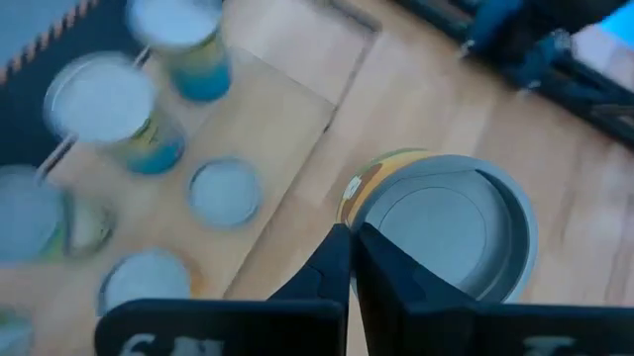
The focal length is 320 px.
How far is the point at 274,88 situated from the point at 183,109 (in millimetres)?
99

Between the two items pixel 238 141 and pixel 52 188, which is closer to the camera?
pixel 52 188

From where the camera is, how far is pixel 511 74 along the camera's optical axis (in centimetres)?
45.0

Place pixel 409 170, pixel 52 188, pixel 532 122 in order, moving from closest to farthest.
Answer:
pixel 409 170, pixel 52 188, pixel 532 122

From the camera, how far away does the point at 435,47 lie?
459 millimetres

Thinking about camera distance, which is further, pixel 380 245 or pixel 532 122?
pixel 532 122

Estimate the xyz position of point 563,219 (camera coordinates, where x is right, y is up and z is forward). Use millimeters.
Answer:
(328, -51, 427)

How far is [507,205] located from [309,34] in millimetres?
384

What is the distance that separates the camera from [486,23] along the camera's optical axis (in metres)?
0.435

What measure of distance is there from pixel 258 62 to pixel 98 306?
31.0 centimetres

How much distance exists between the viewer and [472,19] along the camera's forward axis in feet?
1.524

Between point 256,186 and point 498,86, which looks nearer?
point 256,186

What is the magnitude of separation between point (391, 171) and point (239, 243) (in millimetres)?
238

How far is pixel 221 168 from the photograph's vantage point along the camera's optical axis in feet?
0.981

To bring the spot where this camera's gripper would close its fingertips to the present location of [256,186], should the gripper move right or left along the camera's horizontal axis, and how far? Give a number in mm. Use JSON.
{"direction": "left", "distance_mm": 70}

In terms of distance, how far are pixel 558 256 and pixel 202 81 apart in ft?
1.560

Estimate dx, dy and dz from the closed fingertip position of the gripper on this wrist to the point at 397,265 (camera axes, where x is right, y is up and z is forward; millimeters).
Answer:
(8, 0, -36)

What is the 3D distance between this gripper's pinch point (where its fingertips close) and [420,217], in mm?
29

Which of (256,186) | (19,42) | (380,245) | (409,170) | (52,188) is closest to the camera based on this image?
(380,245)

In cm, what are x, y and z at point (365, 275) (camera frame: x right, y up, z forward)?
(1.2, -2.5, 8.5)

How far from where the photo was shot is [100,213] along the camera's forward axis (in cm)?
27.7

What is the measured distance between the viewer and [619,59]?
1.640 feet

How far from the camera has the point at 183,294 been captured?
0.803 ft

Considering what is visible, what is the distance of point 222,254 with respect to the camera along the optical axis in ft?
1.010

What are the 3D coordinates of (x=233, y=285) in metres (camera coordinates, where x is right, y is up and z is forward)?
(-0.093, -0.112, 0.343)

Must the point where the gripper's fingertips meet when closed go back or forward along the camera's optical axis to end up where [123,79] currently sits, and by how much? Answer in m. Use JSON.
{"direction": "forward", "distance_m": 0.124}

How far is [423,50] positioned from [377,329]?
45.9 cm
